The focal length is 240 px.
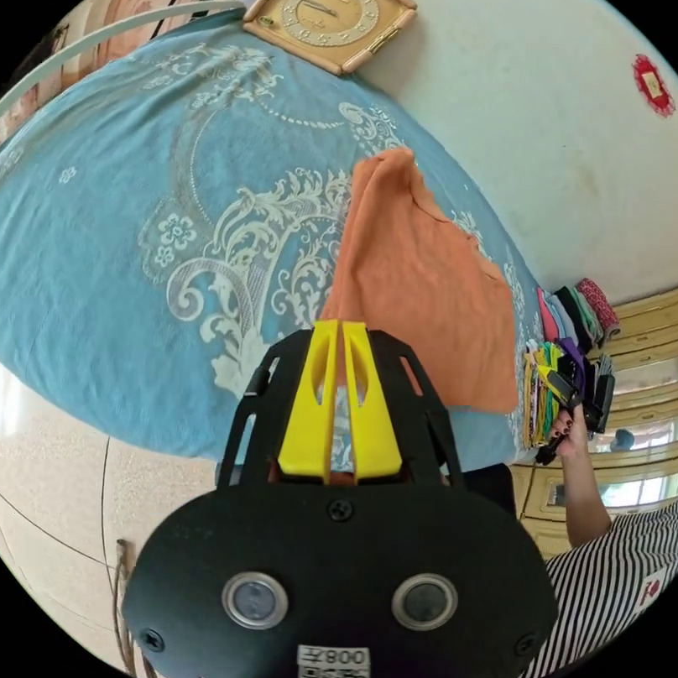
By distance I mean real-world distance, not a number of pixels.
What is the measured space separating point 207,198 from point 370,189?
234 millimetres

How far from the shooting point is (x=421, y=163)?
554 millimetres

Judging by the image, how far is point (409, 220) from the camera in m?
0.390

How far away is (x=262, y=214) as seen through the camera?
26.5cm

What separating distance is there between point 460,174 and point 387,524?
42.57 inches

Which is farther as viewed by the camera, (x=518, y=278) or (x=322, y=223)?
(x=518, y=278)

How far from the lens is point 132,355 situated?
0.167 m

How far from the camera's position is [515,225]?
0.949 meters

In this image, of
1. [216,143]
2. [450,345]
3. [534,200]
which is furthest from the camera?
[534,200]

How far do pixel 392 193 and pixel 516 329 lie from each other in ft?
2.508

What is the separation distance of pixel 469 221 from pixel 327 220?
0.607 meters

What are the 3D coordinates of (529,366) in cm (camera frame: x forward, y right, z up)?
(76.4, 76.3, -11.6)

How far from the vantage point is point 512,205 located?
85.1 centimetres

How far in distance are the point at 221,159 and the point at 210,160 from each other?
16 mm

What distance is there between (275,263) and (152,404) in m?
0.201

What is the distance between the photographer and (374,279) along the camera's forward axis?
31.3cm

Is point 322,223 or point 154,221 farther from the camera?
point 322,223

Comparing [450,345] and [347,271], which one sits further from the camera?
[450,345]

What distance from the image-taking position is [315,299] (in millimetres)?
290

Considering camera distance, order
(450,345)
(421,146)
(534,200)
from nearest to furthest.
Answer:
(450,345) → (421,146) → (534,200)

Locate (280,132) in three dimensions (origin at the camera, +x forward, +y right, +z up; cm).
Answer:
(30.0, -10.0, 34.9)

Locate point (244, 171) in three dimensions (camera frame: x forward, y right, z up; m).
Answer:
(0.258, -0.130, 0.227)

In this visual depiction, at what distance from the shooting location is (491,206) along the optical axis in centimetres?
90.1
